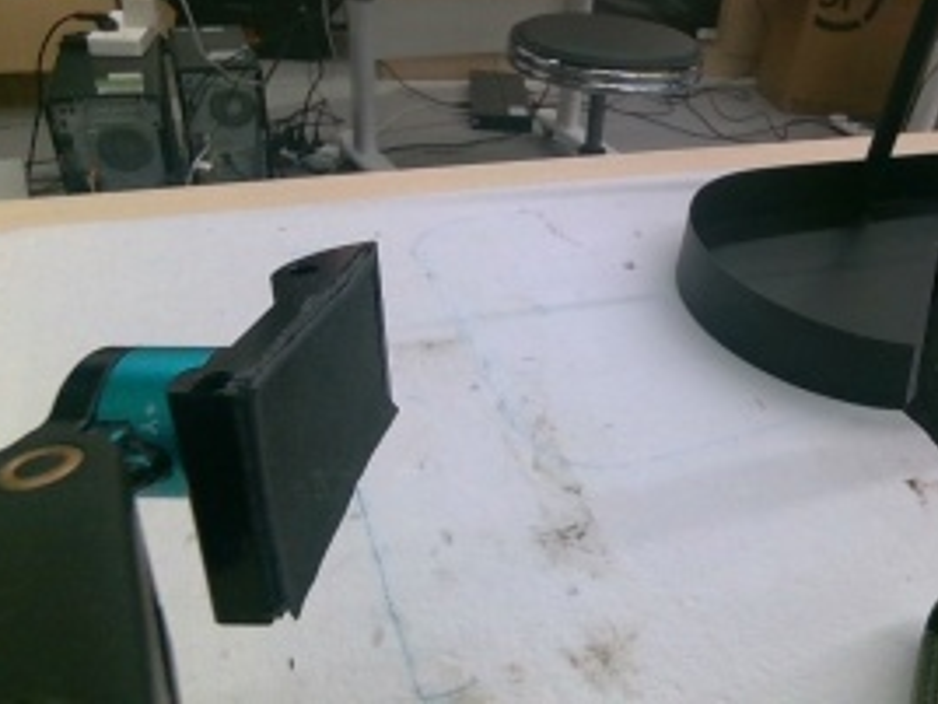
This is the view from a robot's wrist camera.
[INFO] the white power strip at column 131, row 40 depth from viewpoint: 137.8 cm
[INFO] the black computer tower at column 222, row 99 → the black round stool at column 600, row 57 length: 82.0 cm
